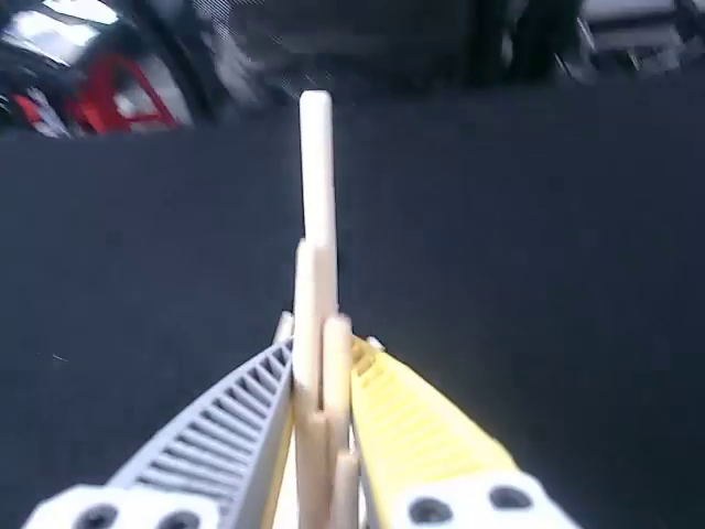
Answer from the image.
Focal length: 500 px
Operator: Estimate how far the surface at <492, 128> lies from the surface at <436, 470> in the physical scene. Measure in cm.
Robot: The Euclidean distance from the surface at <436, 470> to the surface at <492, 128> measures 31.0 centimetres.
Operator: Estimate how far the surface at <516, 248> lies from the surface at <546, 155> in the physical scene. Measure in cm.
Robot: The Euclidean distance from the surface at <546, 155> to the surface at <516, 248> measures 8.0 centimetres.
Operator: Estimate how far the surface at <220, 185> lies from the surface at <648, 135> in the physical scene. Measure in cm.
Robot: The Euclidean distance from the surface at <648, 135> to the surface at <220, 185> measures 28.7 centimetres.
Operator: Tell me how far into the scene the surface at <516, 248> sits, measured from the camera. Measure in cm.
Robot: In this image, the depth of the surface at <516, 248> is roughly 28.5 centimetres.
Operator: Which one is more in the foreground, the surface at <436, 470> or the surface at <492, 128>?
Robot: Of the surface at <492, 128> and the surface at <436, 470>, the one nearer the lens is the surface at <436, 470>.
